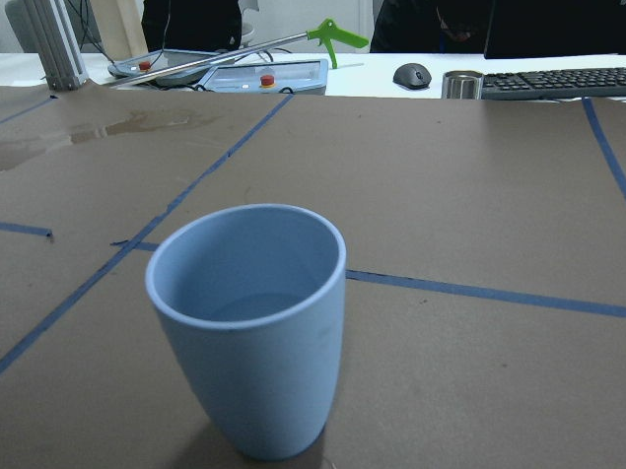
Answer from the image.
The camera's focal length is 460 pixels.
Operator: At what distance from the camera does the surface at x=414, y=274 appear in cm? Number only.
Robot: 32.7
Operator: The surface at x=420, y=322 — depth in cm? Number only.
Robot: 28.8
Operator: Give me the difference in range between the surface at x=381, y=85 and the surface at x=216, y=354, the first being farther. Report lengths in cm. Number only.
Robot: 87.7
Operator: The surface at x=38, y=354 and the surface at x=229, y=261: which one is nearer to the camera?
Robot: surface at x=229, y=261
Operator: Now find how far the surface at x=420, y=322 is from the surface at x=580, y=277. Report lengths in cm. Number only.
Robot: 12.2
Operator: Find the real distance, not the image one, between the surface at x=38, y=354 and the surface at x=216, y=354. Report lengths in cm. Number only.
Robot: 18.7
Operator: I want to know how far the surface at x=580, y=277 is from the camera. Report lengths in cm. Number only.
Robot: 31.3
